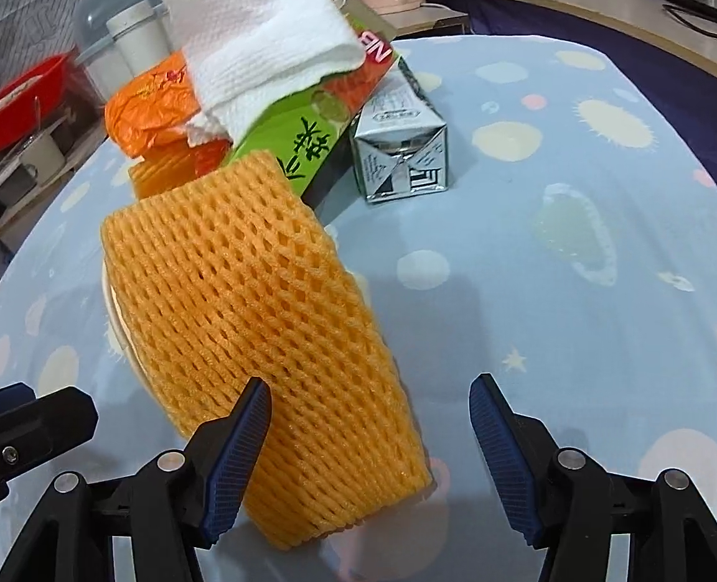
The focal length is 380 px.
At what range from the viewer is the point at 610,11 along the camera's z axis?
1.052ft

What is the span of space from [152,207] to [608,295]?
184 mm

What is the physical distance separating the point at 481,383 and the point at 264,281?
7.2 centimetres

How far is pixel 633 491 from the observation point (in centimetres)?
6.3

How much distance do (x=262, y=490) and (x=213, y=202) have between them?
0.310 ft

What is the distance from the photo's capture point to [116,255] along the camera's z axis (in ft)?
0.36

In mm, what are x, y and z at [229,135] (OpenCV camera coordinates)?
(-68, -81, 183)

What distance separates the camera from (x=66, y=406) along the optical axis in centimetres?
9.4

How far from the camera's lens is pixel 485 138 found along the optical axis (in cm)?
22.6

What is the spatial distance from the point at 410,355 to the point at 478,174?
4.68 inches

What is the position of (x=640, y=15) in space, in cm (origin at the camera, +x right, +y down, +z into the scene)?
(37.1, -36.7, 30.6)

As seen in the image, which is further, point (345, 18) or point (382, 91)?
point (382, 91)

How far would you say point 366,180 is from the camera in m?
0.20

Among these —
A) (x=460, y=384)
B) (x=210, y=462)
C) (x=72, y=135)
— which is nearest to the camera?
(x=210, y=462)

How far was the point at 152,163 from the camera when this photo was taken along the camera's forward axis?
20.9cm

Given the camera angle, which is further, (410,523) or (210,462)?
(410,523)

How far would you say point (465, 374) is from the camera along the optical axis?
0.14 meters

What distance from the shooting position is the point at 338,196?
0.22 meters

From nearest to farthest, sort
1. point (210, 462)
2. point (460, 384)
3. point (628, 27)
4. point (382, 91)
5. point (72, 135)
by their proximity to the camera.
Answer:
1. point (210, 462)
2. point (460, 384)
3. point (382, 91)
4. point (628, 27)
5. point (72, 135)

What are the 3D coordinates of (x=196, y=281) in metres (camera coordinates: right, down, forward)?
(-0.050, -0.003, 0.113)

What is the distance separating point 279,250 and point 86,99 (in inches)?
39.69

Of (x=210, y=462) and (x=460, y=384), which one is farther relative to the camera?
(x=460, y=384)

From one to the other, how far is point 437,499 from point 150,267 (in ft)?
0.40
